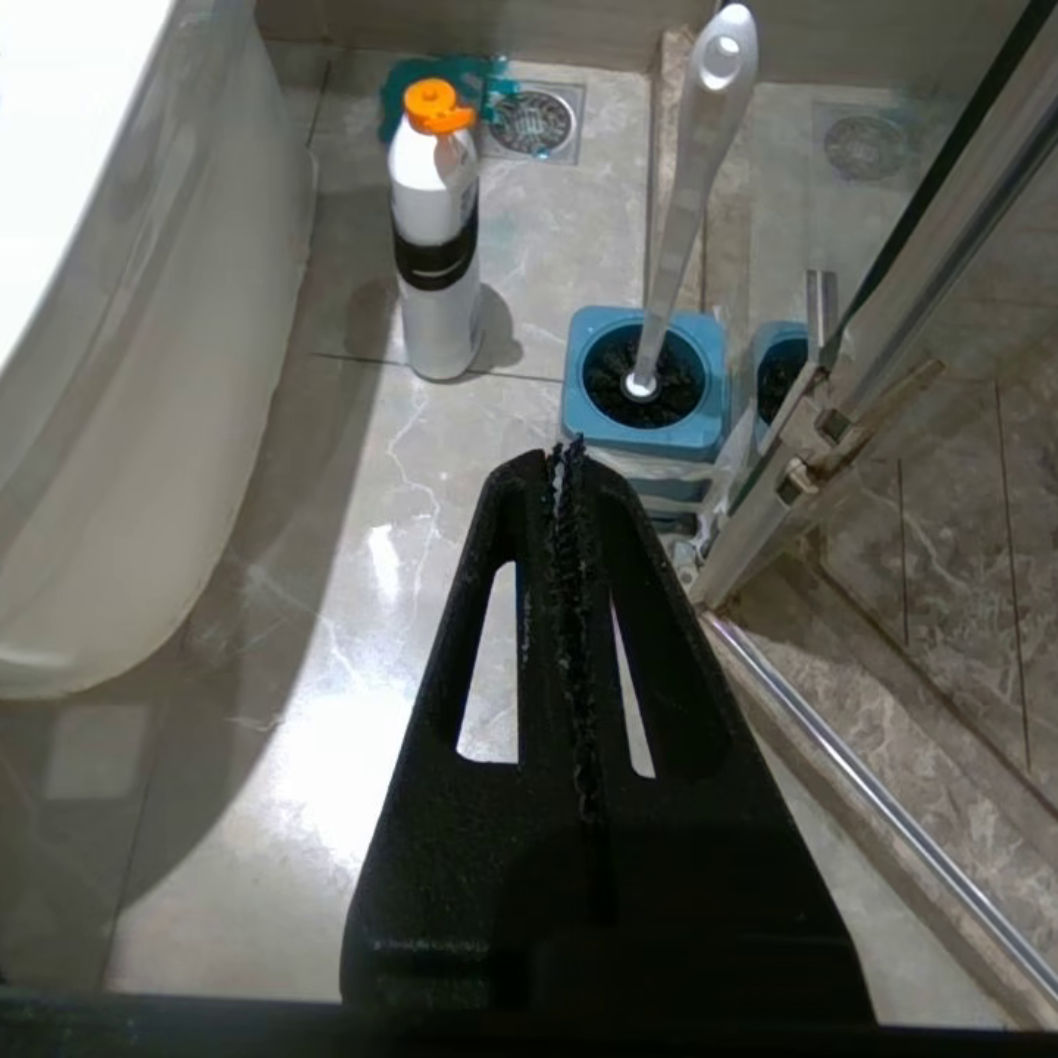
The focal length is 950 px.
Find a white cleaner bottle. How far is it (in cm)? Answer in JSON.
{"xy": [432, 149], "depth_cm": 59.8}
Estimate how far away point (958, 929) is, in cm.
59.4
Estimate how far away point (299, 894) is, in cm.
65.0
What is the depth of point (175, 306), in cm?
53.4
